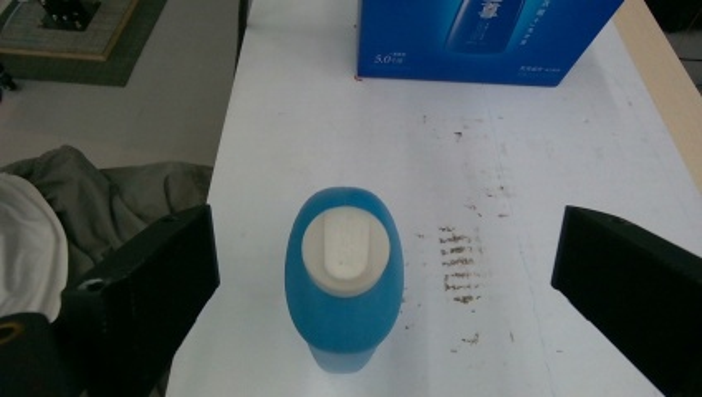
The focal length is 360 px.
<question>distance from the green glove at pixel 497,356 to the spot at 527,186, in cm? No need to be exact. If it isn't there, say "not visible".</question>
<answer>not visible</answer>
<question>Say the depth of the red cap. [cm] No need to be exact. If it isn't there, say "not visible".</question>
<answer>not visible</answer>
<question>Can you see a white cap? Yes or no?</question>
<answer>yes</answer>
<question>Locate a bottle with one point. If it isn't there, say "not visible".</question>
<answer>343,331</answer>
